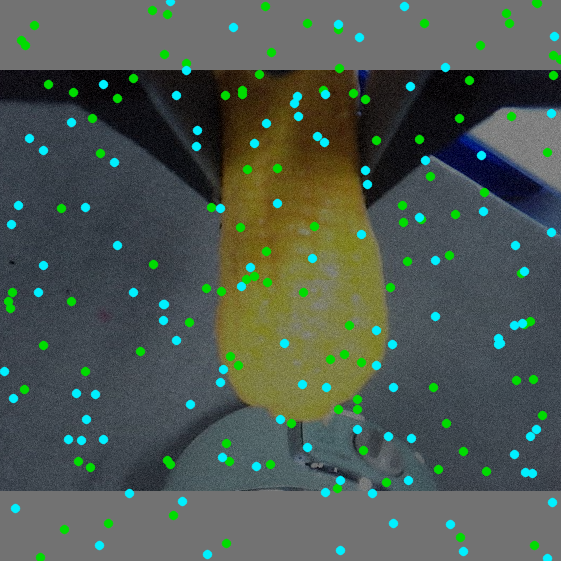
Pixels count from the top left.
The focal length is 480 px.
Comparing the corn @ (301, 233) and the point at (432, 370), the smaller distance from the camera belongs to the corn @ (301, 233).
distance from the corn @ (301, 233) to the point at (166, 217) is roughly 321 millimetres
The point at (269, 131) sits 103 millimetres from the camera.
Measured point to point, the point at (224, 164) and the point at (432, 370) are 346 millimetres apart.
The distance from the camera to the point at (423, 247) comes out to 387 millimetres.
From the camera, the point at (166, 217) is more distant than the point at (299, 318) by 304 millimetres.
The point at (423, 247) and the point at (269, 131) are 308 millimetres apart.
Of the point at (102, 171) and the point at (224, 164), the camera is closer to the point at (224, 164).
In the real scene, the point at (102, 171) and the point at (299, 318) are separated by 348 millimetres, point to point.
